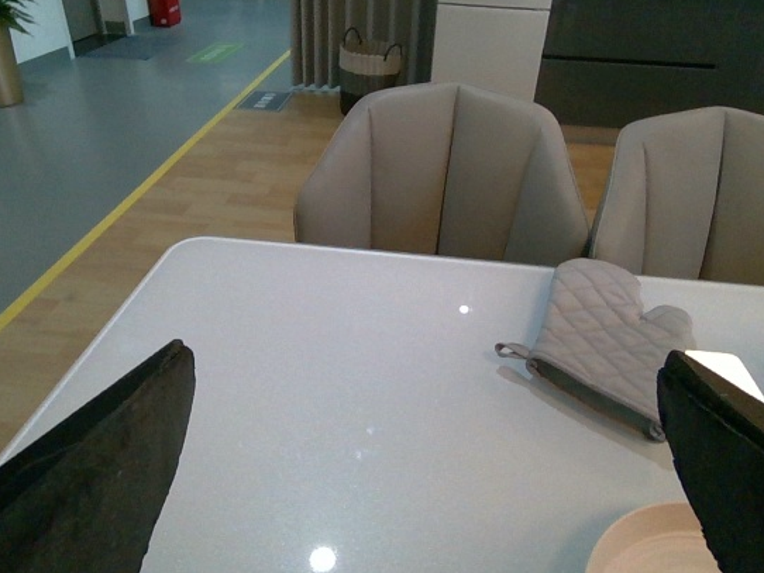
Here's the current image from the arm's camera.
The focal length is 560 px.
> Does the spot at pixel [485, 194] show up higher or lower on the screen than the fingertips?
Higher.
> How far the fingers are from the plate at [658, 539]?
0.441 metres.
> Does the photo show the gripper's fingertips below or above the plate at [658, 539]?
Above.
